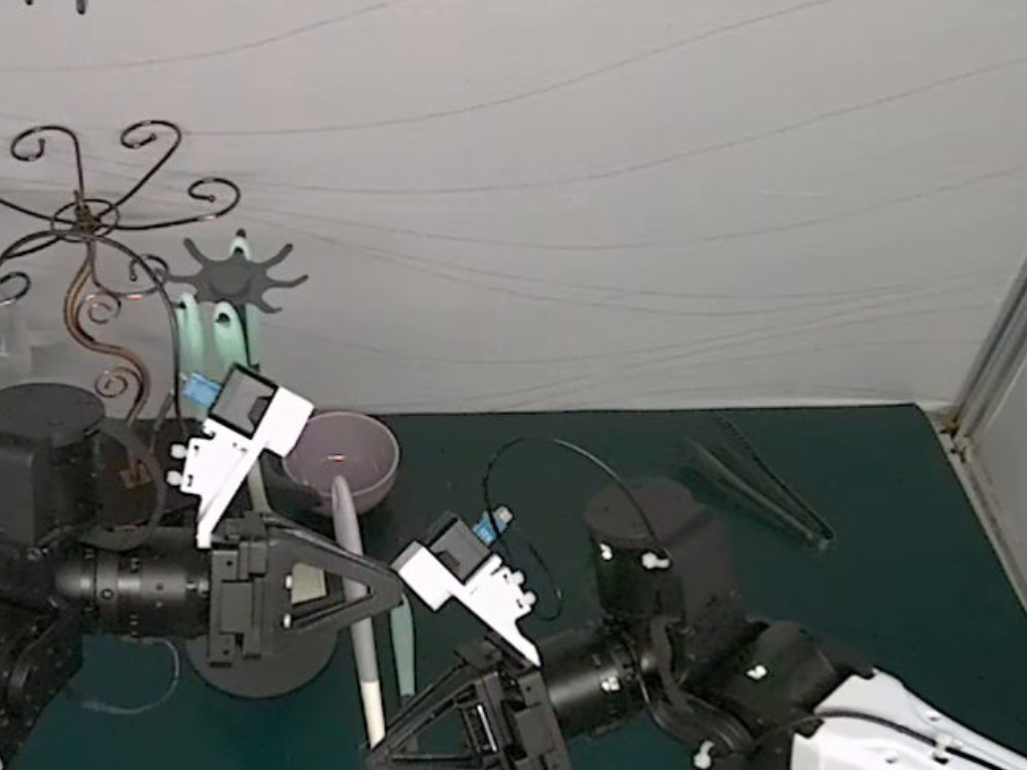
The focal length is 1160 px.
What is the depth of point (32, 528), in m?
0.53
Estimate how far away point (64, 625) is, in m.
0.54
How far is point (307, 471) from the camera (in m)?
1.14
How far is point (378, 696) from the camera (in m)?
0.64
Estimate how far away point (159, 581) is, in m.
0.58
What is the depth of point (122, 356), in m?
1.07
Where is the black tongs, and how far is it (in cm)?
(792, 513), 115.9 cm
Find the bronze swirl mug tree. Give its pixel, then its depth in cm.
(119, 312), 101.7 cm
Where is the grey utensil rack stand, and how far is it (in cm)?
(236, 275), 76.6 cm
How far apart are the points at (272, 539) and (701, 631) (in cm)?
22.8
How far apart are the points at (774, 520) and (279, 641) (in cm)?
73.7
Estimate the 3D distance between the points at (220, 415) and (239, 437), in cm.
1.5
